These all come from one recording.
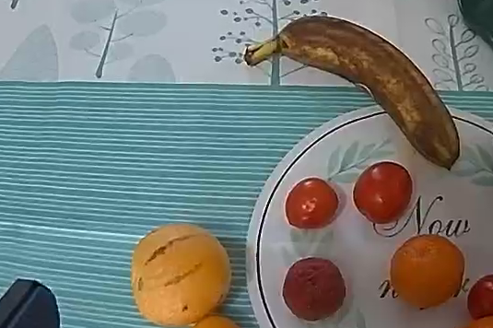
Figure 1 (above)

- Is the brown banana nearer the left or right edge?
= right
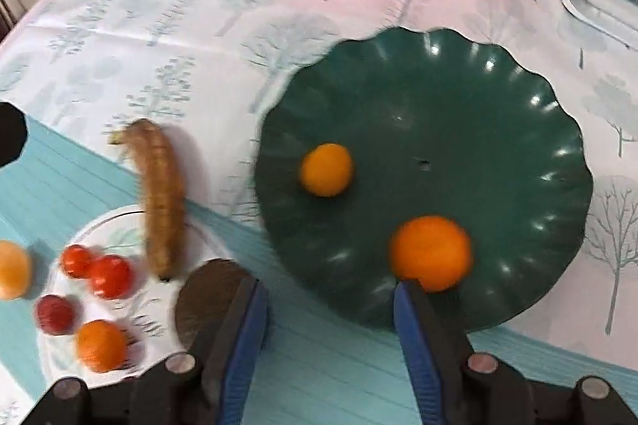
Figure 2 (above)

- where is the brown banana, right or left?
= left
